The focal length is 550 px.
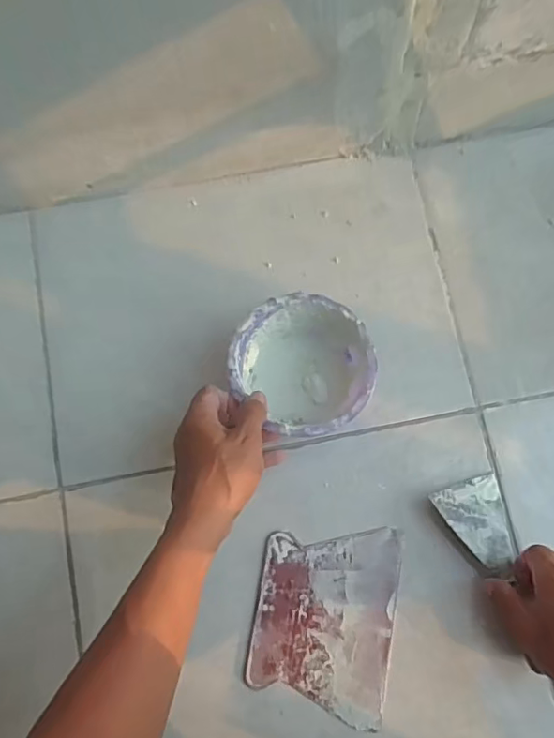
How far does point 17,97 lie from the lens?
0.501 metres

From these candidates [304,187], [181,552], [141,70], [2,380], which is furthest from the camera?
[304,187]

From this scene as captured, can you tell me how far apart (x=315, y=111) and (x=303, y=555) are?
411 millimetres

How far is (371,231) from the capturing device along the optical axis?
23.11 inches

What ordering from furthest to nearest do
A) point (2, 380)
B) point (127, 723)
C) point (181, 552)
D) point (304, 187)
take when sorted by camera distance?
1. point (304, 187)
2. point (2, 380)
3. point (181, 552)
4. point (127, 723)

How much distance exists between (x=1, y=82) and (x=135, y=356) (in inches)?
9.36

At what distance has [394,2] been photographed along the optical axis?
1.512ft

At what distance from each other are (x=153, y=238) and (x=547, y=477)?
1.487ft

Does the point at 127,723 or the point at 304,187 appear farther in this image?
the point at 304,187

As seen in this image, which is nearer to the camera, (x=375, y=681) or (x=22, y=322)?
(x=375, y=681)

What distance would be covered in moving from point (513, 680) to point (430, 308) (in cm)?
35.0

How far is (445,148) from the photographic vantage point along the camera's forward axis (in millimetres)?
614

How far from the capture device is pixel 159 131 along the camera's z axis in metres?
0.546

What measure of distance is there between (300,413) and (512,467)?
20.6 centimetres

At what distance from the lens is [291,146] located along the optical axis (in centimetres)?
59.6

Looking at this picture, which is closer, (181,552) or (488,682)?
(181,552)

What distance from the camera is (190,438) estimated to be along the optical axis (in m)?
0.431

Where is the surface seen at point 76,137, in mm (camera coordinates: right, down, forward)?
(-180, -203, 543)

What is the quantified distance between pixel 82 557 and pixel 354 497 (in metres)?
0.255

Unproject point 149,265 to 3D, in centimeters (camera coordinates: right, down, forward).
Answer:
(-12.8, -9.9, 58.6)

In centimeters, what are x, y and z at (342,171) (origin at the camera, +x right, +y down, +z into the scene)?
(7.0, -20.1, 61.2)

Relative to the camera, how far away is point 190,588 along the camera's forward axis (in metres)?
0.357

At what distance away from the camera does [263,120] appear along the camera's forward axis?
0.557 metres
